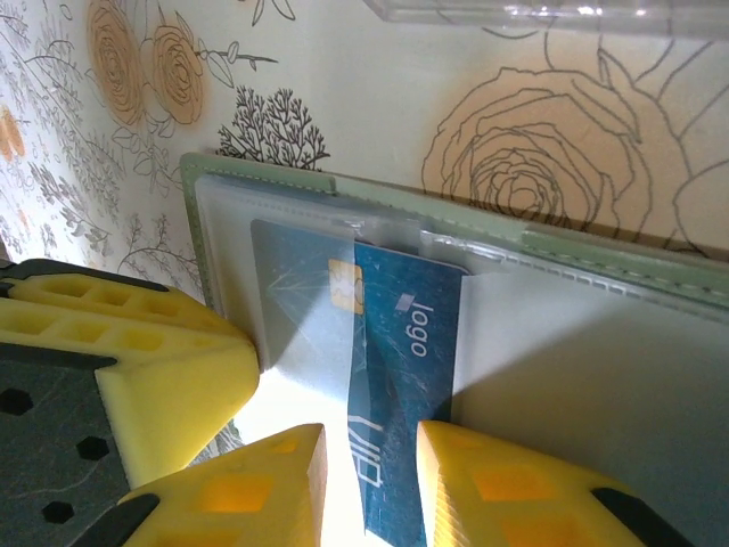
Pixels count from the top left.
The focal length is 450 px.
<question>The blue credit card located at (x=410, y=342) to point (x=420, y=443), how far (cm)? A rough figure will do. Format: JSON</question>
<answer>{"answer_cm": 2}</answer>
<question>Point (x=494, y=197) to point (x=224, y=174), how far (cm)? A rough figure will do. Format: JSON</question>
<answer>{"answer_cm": 8}</answer>
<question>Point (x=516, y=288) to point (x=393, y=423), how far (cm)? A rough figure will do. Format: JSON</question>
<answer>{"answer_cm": 5}</answer>
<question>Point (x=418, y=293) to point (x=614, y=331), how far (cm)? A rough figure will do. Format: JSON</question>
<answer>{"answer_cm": 3}</answer>
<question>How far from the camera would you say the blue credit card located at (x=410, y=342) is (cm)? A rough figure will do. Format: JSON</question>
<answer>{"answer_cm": 9}</answer>
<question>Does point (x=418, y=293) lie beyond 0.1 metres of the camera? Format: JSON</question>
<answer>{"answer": false}</answer>
